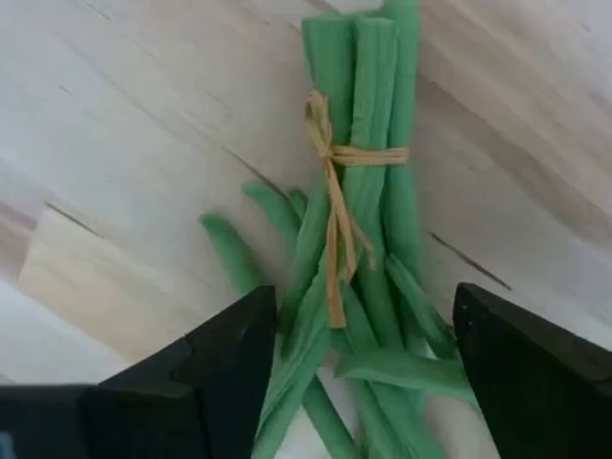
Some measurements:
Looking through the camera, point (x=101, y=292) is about 0.147 m away.
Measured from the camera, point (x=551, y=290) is 0.107 m away.
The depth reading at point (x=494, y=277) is 0.110 m.
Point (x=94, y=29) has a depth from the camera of 0.110 m.
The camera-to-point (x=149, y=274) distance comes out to 0.138 m.
